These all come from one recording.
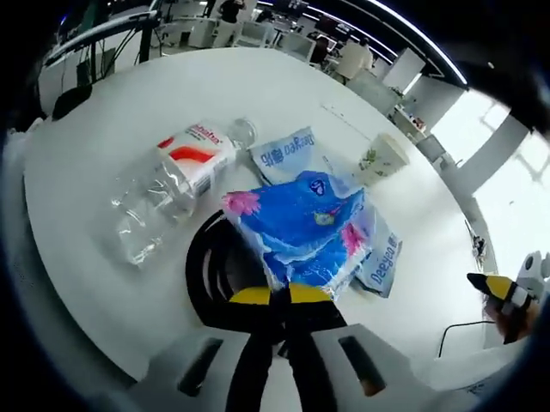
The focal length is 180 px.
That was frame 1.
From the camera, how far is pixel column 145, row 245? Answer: Roughly 3.9 inches.
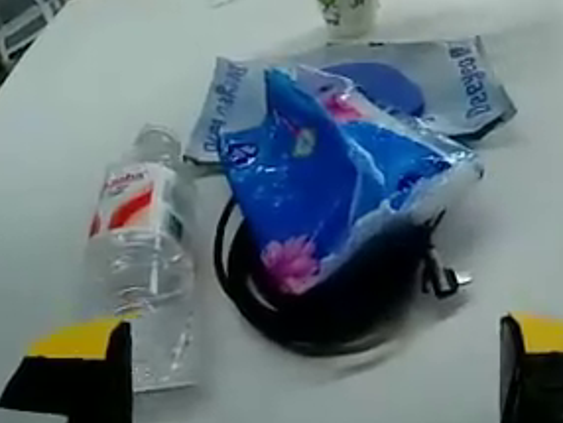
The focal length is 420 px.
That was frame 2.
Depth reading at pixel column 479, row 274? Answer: I'd say 7.2 inches.
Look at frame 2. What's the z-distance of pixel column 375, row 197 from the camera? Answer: I'd say 6.4 inches.
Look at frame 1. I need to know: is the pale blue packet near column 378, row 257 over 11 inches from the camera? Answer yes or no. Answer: No
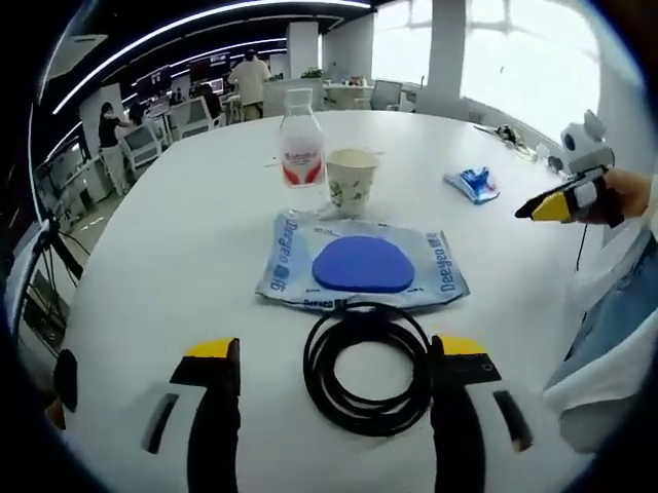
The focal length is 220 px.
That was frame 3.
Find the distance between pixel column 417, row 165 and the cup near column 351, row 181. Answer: roughly 11.0 inches
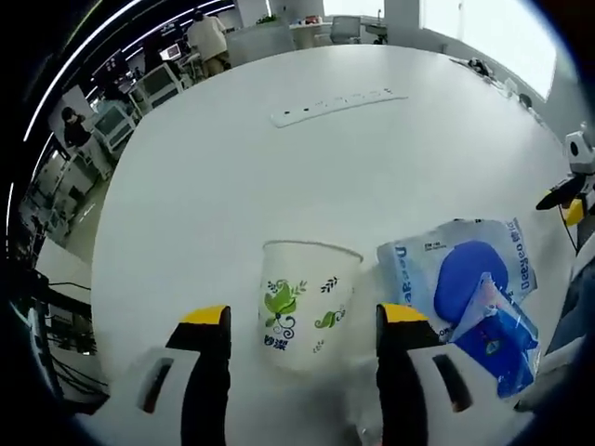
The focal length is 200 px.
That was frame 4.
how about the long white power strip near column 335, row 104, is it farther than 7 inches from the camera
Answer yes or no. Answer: Yes
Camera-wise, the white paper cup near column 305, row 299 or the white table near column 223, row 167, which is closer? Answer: Looks like the white paper cup.
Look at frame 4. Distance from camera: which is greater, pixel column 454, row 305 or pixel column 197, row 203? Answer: Pixel column 197, row 203.
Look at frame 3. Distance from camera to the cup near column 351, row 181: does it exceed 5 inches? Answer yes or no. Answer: Yes
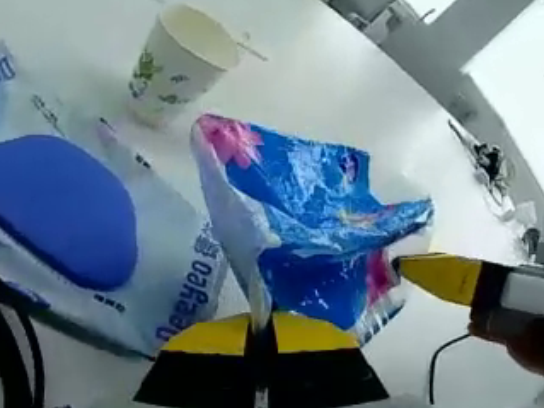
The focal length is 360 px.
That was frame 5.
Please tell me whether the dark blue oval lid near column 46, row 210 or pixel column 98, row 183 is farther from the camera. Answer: Pixel column 98, row 183 is the more distant one.
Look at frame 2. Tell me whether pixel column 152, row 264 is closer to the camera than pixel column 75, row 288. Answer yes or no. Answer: Yes
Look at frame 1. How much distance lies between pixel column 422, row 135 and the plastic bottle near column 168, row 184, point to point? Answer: My estimate is 148.3 inches.
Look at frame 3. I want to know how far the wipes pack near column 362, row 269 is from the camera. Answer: That's 9.0 inches.
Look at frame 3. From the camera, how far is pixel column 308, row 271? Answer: 9.0 inches from the camera.
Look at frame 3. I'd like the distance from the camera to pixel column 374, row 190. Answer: It's 14.4 inches away.
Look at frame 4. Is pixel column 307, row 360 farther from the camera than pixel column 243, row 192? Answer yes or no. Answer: No
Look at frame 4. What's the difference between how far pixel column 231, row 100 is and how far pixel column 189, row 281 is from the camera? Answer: Looks like 7.8 inches.
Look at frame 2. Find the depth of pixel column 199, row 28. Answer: 18.6 inches, roughly.
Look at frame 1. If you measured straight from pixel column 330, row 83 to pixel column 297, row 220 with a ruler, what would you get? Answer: Somewhere around 31.5 inches.
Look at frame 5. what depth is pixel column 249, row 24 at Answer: I'd say 20.0 inches.
